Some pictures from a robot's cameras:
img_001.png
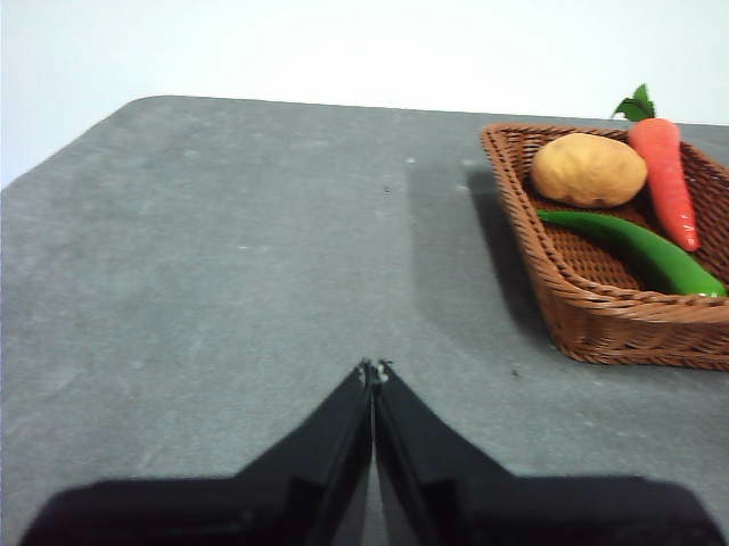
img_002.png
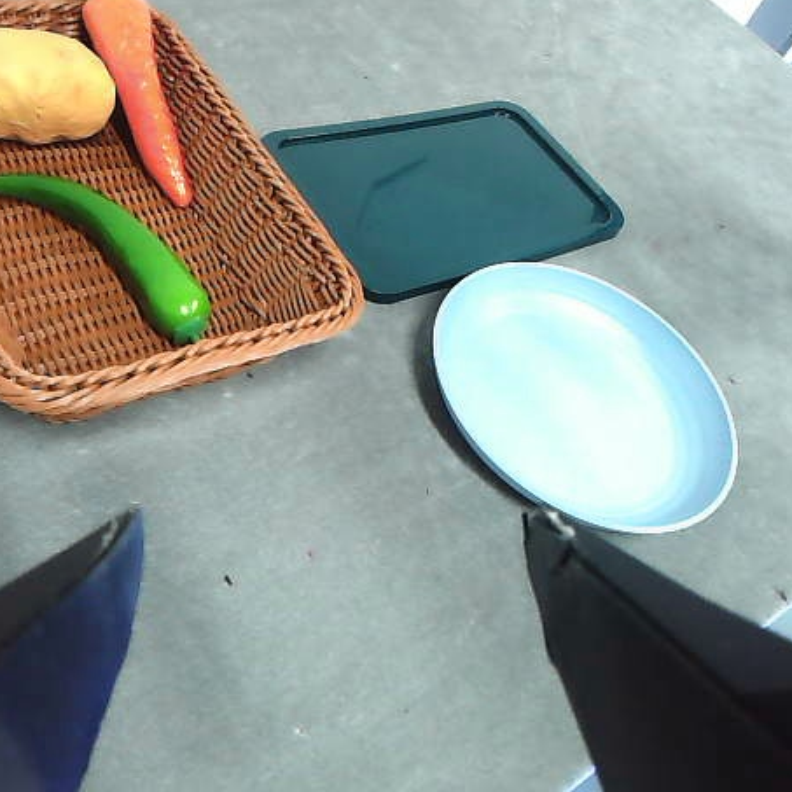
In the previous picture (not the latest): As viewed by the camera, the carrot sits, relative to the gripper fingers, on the right.
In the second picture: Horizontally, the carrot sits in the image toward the left.
